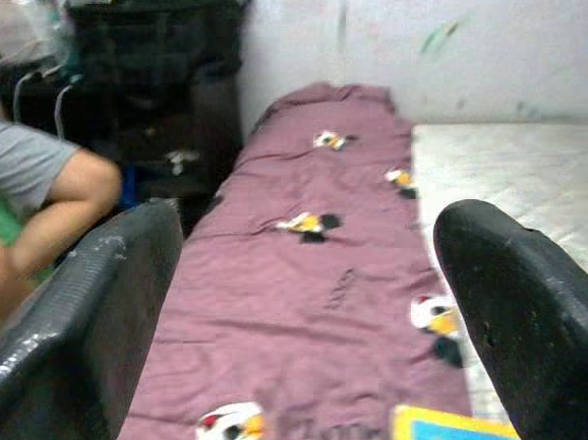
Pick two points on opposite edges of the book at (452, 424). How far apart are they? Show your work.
Actual size ≈ 11.5 cm
Edge pixels: (394, 424), (501, 424)
Apparent size = 501 − 394 = 107 px
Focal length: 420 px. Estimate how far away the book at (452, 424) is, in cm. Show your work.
Distance from the camera = focal length × actual size ÷ apparent size = 420 × 11.5 ÷ 107 = 45.1 cm
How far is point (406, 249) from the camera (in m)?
0.743
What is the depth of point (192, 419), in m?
0.479
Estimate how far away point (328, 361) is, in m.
0.533
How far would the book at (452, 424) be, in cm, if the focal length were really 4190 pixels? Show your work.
Distance from the camera = focal length × actual size ÷ apparent size = 4190 × 11.5 ÷ 107 = 450.3 cm
